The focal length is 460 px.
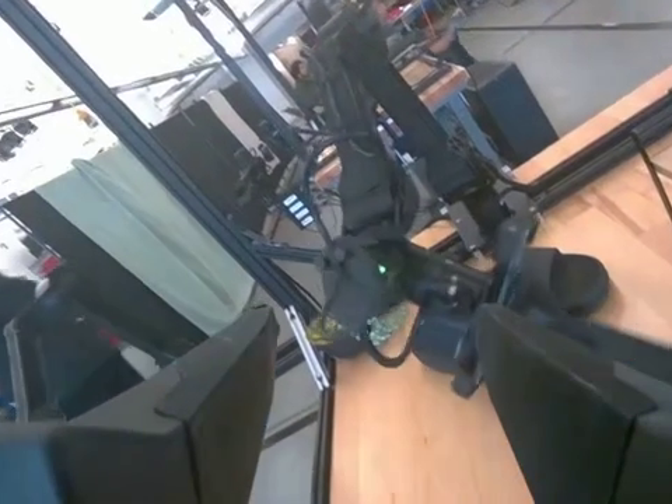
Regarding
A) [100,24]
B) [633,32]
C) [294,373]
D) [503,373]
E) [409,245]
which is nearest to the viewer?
[503,373]

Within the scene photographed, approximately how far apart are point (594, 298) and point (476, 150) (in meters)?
0.281

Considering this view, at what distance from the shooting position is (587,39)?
3.392 m

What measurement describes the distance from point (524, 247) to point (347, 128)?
0.212 meters

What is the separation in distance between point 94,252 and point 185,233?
0.747 metres

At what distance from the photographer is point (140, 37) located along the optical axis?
143.43 inches

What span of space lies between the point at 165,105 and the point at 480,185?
370.9 centimetres

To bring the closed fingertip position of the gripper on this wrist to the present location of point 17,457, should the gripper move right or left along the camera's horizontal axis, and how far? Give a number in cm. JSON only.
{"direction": "left", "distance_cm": 3.7}

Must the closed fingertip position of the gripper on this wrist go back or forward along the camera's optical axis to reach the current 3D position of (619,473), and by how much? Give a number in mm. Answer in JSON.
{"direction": "back", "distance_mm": 48}

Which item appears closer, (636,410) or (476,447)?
(636,410)

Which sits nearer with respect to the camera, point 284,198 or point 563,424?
point 563,424

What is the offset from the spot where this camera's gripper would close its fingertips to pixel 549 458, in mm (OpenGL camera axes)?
(24, -17, 32)

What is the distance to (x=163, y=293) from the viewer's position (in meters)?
3.327

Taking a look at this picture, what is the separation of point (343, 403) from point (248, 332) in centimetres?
63.8

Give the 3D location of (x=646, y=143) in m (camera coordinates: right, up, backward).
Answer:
(0.452, 0.158, -0.652)

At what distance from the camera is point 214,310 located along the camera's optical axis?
3.575m

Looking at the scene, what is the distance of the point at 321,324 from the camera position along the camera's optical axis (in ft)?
2.440

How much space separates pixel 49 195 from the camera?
120.04 inches

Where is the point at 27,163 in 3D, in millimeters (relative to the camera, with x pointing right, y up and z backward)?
(-2290, 660, -3404)

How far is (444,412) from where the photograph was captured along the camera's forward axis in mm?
542

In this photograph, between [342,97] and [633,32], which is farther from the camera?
[633,32]

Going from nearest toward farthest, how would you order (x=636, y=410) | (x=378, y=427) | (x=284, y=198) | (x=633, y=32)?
(x=636, y=410) → (x=378, y=427) → (x=284, y=198) → (x=633, y=32)

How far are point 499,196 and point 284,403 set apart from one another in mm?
1956

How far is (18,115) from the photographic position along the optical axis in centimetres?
335.4

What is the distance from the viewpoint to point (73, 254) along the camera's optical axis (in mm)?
2999

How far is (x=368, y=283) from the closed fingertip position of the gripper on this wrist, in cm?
30.4

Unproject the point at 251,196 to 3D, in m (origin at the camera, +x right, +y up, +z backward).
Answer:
(-0.372, 0.244, -2.021)
